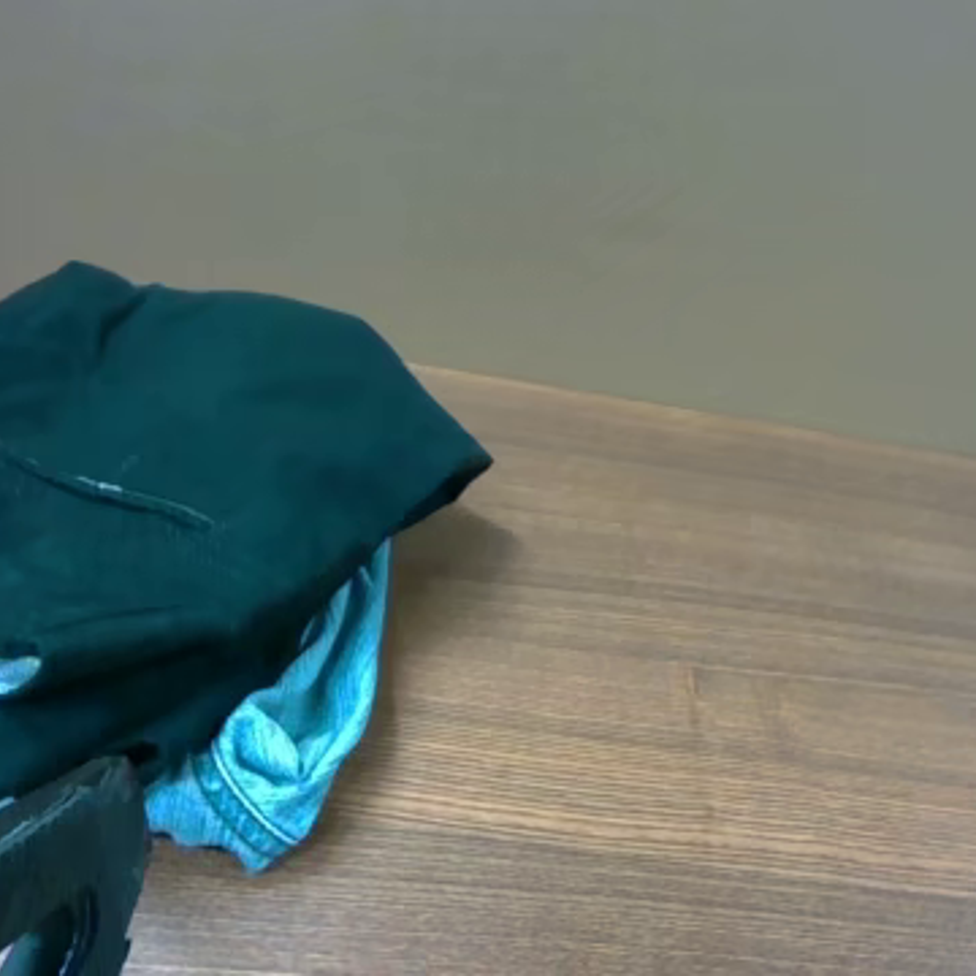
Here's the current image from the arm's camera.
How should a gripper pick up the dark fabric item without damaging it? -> Pinch a fold gently and lift slowly.
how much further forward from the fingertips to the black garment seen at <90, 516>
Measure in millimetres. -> 206 mm.
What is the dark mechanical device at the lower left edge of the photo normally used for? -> Grasping and holding objects.
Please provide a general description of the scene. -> A dark teal or blackish cloth item lies in a heap on a wood-grain surface, with a light blue, denim-like fabric item partly visible beneath it. Part of a dark gripper appears at the lower left. A plain greyish background lies beyond the surface.
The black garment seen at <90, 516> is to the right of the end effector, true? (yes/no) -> No.
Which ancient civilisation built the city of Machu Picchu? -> The Inca civilisation.
